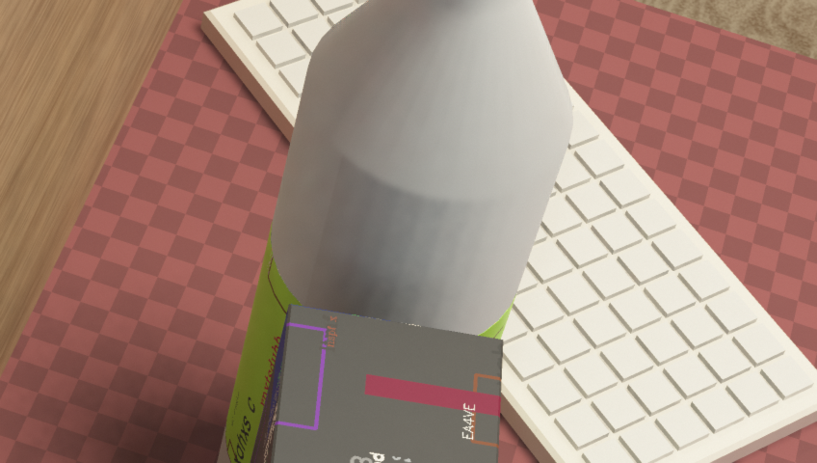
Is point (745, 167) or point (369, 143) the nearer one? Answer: point (369, 143)
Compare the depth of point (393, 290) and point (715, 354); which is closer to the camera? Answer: point (393, 290)
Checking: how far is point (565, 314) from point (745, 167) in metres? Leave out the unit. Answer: 0.144
